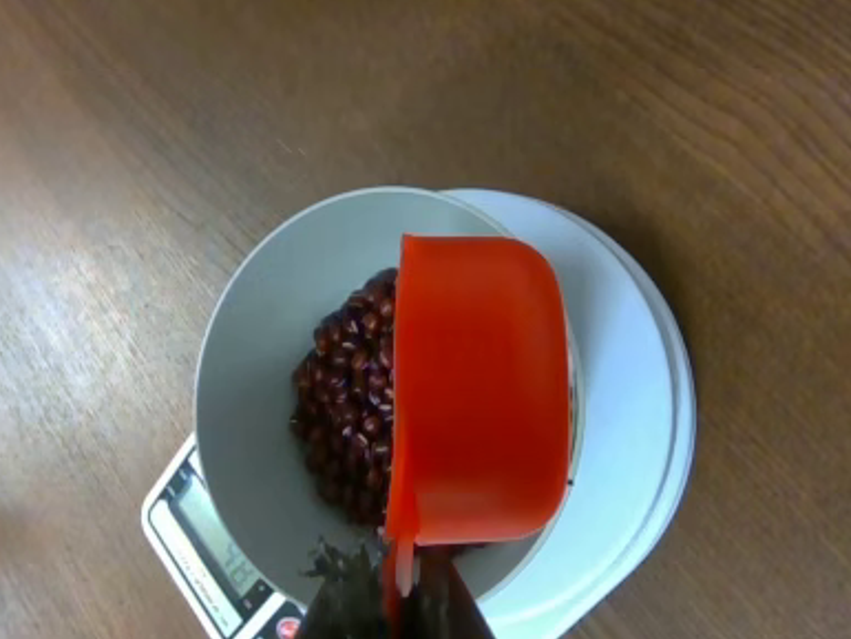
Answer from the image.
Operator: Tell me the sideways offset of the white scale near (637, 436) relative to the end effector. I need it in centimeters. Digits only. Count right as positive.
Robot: +6.8
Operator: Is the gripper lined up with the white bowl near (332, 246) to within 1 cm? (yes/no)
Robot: no
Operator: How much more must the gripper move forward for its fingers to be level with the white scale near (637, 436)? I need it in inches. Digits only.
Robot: 4.3
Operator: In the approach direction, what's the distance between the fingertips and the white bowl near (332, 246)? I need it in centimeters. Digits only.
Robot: 14.7
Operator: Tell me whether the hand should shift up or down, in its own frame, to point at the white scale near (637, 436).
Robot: down
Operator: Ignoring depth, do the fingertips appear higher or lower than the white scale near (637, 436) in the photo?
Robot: lower
